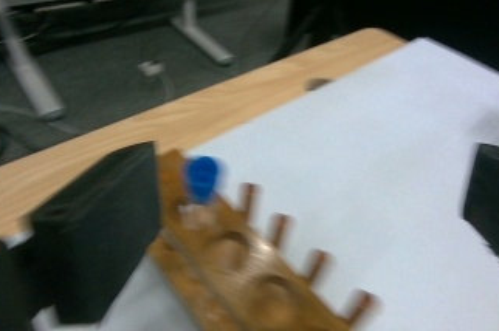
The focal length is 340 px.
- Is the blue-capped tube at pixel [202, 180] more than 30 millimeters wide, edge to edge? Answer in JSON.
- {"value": false}
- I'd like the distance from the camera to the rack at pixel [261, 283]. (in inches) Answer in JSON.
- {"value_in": 5.9}
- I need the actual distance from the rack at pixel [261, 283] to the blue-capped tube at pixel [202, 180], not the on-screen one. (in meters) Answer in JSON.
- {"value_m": 0.054}
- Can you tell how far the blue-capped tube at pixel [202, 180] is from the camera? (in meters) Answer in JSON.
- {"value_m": 0.144}
